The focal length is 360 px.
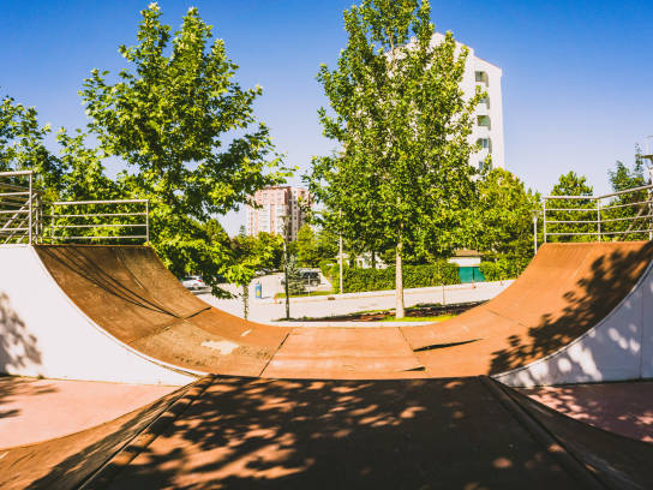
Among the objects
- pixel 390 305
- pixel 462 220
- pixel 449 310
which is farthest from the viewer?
pixel 390 305

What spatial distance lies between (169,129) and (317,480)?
1063 cm

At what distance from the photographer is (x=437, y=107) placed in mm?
16199

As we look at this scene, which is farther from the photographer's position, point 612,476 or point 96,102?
point 96,102

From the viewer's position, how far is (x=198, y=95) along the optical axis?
11.4m

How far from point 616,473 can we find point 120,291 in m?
8.13

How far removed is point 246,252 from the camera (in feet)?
42.1

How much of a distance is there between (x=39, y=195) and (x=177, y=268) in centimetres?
434

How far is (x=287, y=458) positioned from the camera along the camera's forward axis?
337cm

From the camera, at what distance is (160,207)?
35.0ft

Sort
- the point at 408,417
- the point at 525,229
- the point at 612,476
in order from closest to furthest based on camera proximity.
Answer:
the point at 612,476
the point at 408,417
the point at 525,229

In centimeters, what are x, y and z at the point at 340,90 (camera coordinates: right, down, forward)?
(65, -734, 1722)

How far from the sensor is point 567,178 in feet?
99.4

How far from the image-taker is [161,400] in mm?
4969

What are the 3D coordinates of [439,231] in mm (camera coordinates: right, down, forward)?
(4776, -580, 15351)

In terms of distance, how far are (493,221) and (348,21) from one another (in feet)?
38.9

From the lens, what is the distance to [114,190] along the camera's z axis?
1109cm

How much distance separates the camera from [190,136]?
36.1ft

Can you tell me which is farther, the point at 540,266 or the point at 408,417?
the point at 540,266

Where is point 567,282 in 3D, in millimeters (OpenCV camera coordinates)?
(5176, 815, 7889)

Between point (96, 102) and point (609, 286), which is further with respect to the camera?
point (96, 102)

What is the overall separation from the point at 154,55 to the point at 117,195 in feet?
14.6

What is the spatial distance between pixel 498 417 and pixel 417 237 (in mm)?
11539
